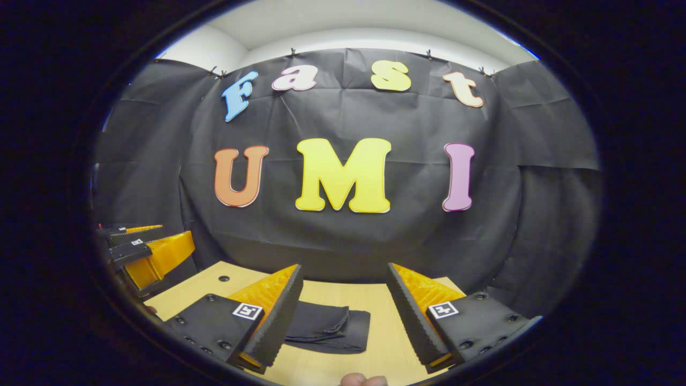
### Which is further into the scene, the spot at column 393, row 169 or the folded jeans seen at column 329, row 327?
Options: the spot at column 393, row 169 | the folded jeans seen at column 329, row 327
the spot at column 393, row 169

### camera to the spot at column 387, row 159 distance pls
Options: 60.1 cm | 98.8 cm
60.1 cm

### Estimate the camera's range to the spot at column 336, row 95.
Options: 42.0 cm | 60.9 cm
60.9 cm

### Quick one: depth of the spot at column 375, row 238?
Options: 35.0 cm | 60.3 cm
60.3 cm

